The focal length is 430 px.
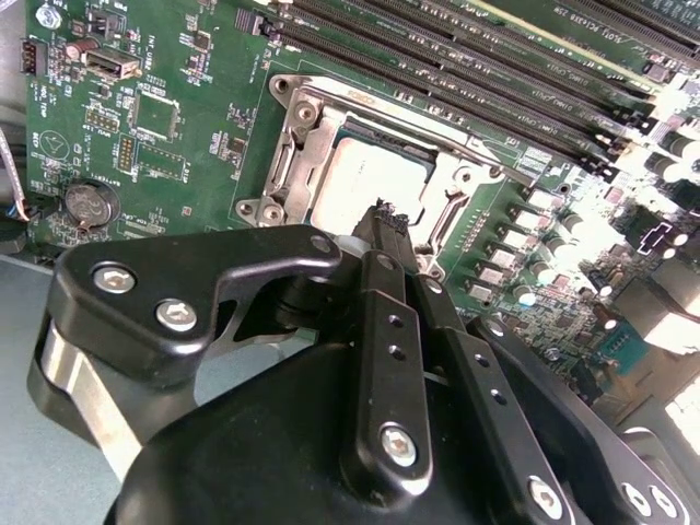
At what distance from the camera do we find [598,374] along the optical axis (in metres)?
0.226

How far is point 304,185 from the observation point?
0.593 feet

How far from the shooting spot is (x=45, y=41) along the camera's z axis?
6.39 inches

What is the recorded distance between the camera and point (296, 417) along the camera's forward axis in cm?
6.9

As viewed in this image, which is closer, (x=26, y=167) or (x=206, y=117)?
(x=206, y=117)

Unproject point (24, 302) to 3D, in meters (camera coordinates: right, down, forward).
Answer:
(-0.144, 0.019, 0.190)

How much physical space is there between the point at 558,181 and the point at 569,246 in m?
0.030

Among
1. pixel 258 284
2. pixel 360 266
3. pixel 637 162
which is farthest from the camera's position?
pixel 637 162

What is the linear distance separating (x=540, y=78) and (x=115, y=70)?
0.157 m

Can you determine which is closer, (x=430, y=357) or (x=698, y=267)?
(x=430, y=357)

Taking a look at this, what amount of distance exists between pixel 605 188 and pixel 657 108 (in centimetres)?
4.0

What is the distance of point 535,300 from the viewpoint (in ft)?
0.677

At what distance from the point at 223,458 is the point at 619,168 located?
171mm

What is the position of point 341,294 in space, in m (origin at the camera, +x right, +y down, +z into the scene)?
(-0.002, 0.009, 0.113)

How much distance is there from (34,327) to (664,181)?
0.904 ft

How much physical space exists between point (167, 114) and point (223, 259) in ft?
0.376

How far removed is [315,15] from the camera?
15.1cm

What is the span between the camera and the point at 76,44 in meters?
0.153

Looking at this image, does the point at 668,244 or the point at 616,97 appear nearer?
the point at 616,97

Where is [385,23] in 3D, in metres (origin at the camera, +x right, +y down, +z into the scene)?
(0.013, -0.084, 0.152)

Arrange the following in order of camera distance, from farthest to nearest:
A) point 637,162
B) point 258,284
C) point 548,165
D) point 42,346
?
point 548,165
point 637,162
point 258,284
point 42,346

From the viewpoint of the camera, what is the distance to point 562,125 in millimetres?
167

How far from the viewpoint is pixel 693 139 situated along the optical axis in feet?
0.558
